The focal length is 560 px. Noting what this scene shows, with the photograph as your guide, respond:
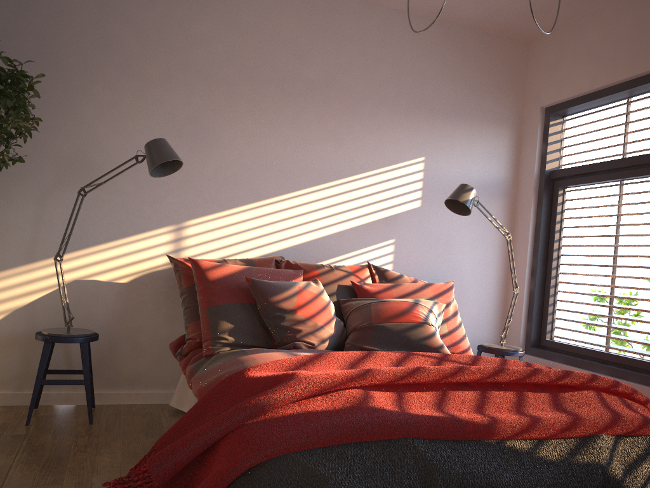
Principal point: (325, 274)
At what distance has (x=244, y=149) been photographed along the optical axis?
3.81 metres

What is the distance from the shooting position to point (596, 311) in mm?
3968

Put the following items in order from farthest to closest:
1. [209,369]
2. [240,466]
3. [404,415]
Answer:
[209,369], [404,415], [240,466]

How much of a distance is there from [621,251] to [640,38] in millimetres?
1363

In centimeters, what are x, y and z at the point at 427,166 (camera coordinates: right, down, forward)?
(78, -83, 429)

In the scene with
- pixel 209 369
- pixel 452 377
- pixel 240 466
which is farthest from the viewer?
pixel 209 369

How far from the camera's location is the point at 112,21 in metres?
3.49

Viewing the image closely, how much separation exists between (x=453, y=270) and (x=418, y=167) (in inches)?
33.4

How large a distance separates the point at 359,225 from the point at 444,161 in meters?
0.87

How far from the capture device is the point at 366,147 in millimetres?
4114

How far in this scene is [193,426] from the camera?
82.6 inches

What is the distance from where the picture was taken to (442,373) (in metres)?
2.08

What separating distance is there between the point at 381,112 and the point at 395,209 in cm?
72

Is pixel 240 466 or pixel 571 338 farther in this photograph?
pixel 571 338

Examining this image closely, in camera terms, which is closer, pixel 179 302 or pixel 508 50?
pixel 179 302

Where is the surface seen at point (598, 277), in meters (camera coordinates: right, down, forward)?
(1.93, 0.02, 3.97)

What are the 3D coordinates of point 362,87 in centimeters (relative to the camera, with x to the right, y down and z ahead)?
(27, -136, 408)

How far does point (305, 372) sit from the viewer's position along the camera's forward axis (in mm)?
2032

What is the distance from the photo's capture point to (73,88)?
3.43m

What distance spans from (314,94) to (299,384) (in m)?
2.63

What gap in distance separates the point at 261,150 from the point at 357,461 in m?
2.63

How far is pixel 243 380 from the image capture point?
2.18 meters

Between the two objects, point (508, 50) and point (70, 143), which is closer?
point (70, 143)
